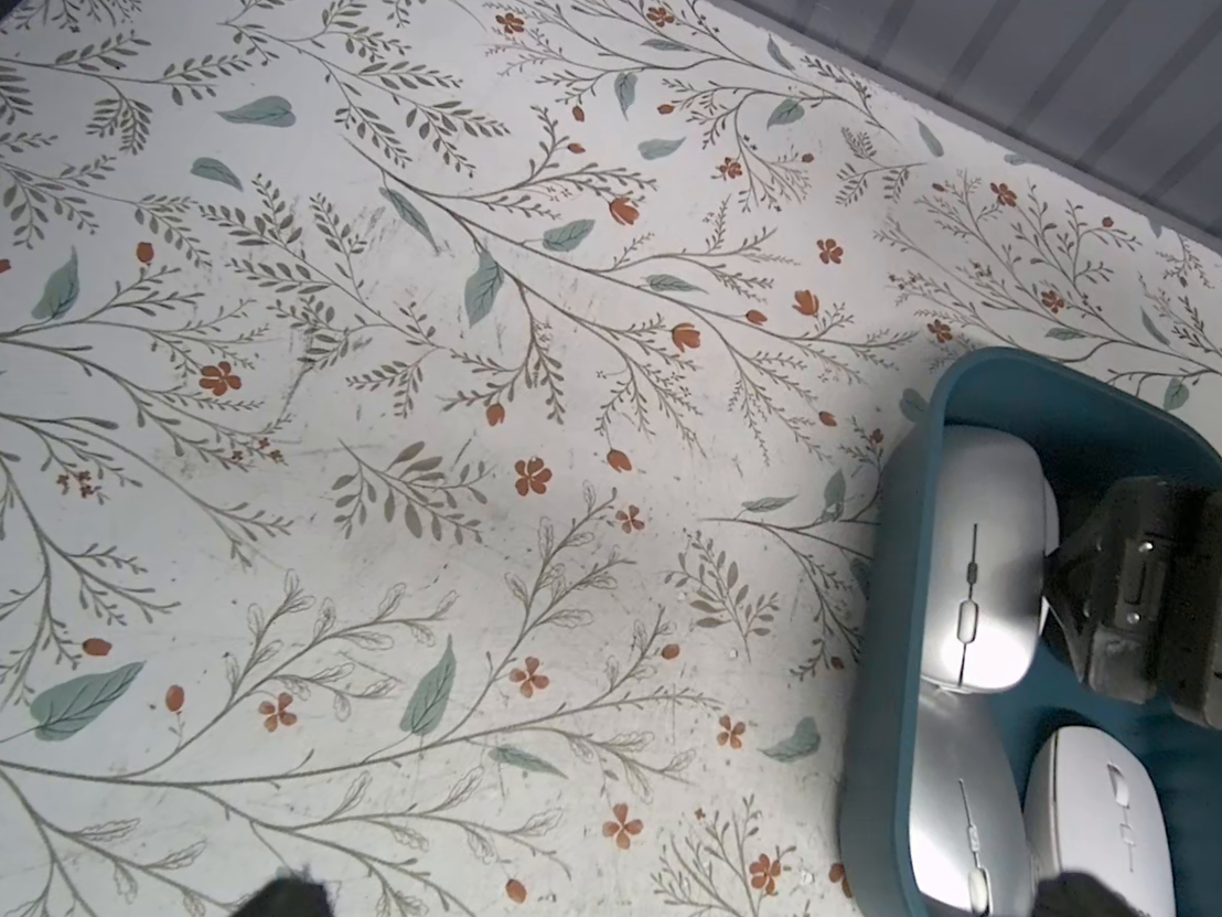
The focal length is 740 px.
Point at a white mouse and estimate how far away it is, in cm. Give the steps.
Location: (998, 531)
Endpoints: (983, 692), (1003, 432)
Size in pixels = sqrt((1003 - 983)**2 + (692 - 432)**2) = 261 px
Real size ~ 11.3 cm
Distance = focal length * real size / size in pixels = 740 * 11.3 / 261 = 32.0 cm
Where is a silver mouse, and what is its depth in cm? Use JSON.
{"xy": [969, 853], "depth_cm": 27.9}
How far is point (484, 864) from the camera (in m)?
0.26
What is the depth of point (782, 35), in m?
0.47
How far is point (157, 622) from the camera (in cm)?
25.9
